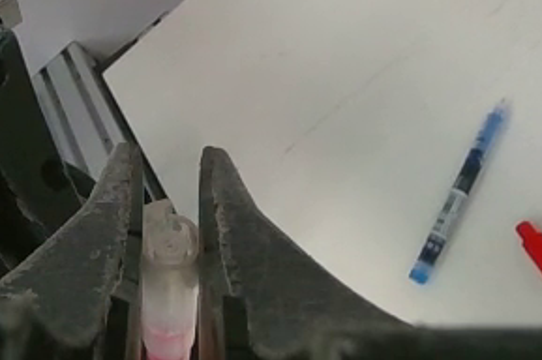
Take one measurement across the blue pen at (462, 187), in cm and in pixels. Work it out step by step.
Actual span ≈ 12.1 cm
Edges: (416, 279), (505, 103)
Span in pixels = √((505 - 416)² + (279 - 103)²) = 197 px
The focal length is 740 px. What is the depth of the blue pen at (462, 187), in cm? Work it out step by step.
Distance = focal length × actual span / span in pixels = 740 × 12.1 / 197 = 45.5 cm
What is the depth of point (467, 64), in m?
0.475
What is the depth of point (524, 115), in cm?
43.4
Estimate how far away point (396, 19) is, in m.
0.530
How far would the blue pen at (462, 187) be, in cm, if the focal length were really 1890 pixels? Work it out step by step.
Distance = focal length × actual span / span in pixels = 1890 × 12.1 / 197 = 116.1 cm
